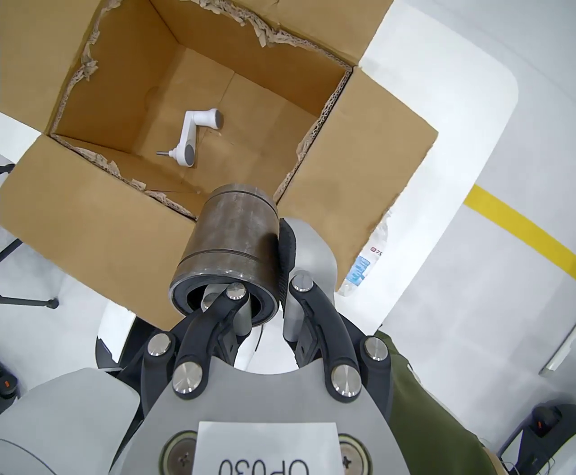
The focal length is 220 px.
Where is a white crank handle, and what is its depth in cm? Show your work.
Position in the image: (191, 135)
Edges: (174, 159), (211, 108)
Size in the image = sqrt((211 - 174)^2 + (159 - 108)^2) = 63 px
Real size ≈ 10.6 cm
Distance = focal length * real size / size in the image = 220 * 10.6 / 63 = 37.0 cm
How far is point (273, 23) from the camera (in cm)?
20.7
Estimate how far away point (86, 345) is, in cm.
122.9
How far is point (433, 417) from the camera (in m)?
0.472
